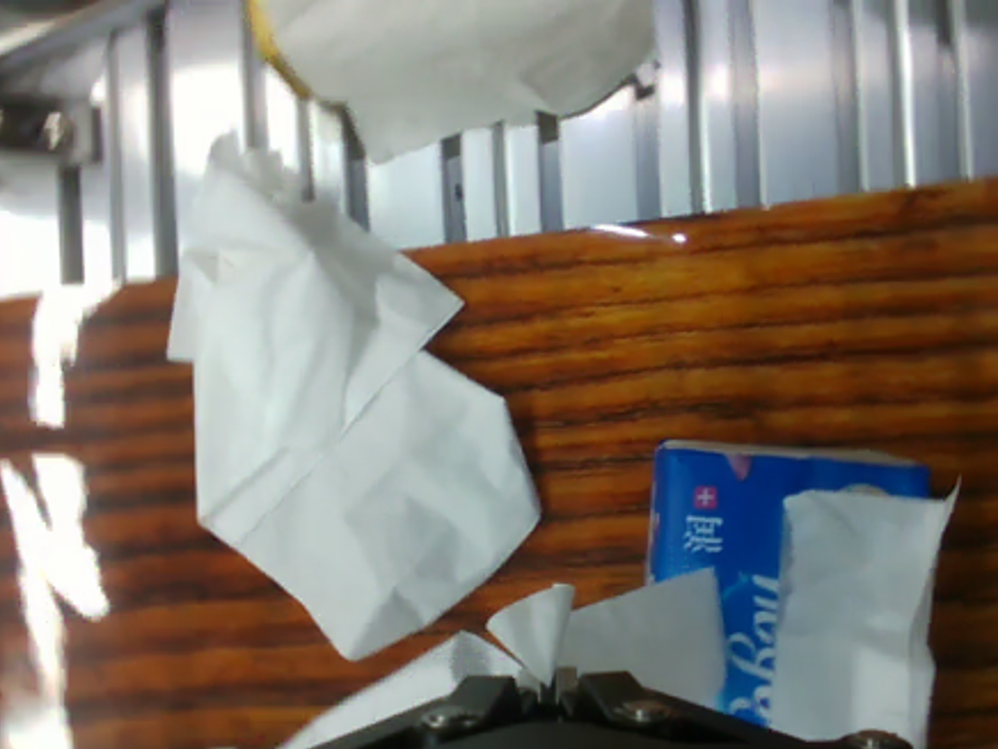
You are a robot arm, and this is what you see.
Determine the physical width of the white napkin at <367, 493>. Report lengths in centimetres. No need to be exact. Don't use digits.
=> seventeen centimetres
